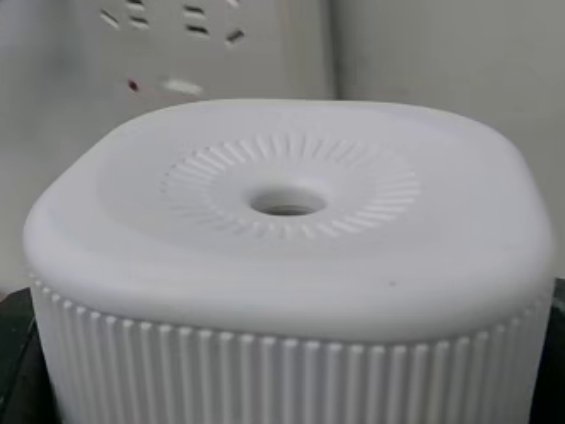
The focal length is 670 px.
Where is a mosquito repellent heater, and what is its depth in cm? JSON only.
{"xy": [291, 342], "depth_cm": 5.7}
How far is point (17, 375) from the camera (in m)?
0.069
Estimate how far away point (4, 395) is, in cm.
6.6
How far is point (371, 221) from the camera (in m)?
0.068
